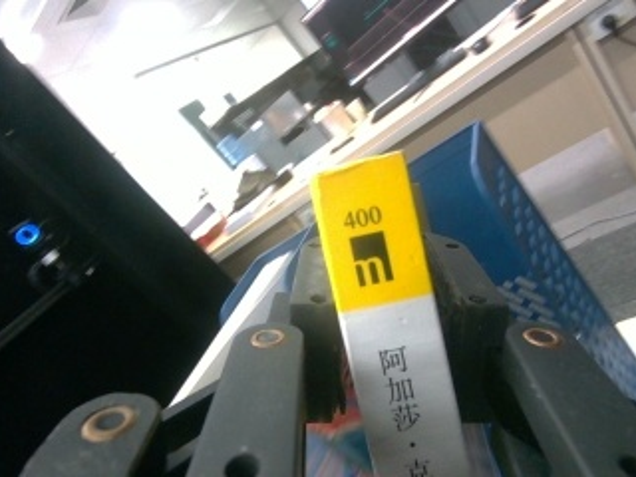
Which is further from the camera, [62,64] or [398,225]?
[62,64]

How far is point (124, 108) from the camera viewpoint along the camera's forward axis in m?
3.851

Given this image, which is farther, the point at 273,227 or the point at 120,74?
the point at 120,74

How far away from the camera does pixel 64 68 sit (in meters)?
3.523

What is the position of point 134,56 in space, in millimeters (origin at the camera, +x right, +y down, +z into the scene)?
(-1631, -1622, 3916)

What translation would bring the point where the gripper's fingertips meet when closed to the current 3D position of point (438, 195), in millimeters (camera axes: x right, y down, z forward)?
(78, -39, 215)

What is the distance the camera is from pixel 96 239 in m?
1.557

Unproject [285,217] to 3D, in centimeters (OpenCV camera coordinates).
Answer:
(-13.2, -8.6, 180.5)

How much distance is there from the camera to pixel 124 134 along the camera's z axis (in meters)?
3.807

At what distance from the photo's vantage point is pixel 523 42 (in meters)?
1.226

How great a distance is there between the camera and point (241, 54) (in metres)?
4.359

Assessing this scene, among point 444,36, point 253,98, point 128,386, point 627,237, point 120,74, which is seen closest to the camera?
point 627,237

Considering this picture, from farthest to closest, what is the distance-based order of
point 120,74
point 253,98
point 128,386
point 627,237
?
point 253,98, point 120,74, point 128,386, point 627,237

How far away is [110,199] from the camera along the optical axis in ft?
5.124

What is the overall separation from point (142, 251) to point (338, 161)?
2.597 ft

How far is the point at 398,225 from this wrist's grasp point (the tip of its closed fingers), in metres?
0.040

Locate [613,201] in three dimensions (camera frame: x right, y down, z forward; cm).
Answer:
(106.9, -13.3, 150.0)

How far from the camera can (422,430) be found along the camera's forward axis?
2.90 inches

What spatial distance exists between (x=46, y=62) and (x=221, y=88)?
1.497 meters

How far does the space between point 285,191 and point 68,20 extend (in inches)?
108.20

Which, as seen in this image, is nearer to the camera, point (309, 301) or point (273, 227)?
point (309, 301)

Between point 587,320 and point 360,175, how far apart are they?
296mm

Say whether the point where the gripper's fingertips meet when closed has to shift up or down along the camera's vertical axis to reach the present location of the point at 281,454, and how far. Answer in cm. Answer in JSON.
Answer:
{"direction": "down", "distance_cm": 1.8}

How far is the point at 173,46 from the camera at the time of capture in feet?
13.450

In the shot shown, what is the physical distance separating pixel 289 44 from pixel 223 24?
0.659 m

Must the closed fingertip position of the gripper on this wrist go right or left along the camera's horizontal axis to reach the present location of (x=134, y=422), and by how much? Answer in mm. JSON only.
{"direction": "left", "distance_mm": 38}

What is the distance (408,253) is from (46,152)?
173.1 cm
